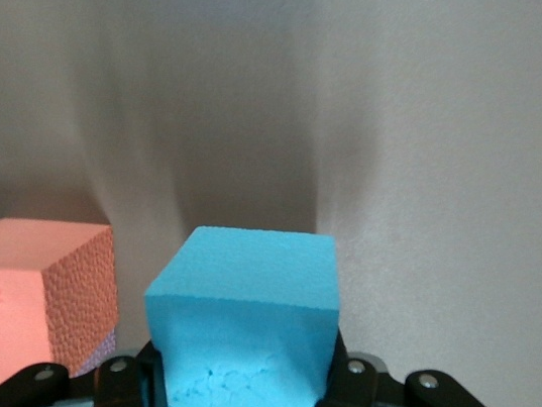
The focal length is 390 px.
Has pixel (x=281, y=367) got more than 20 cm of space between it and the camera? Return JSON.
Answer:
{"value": false}
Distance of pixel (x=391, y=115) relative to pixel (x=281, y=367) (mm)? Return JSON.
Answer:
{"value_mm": 123}
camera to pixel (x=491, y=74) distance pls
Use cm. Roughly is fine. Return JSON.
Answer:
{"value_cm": 17}
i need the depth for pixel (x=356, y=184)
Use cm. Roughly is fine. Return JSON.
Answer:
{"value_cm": 19}
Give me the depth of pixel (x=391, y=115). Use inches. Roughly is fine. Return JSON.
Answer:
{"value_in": 7}
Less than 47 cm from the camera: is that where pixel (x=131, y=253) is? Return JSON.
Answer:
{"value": true}
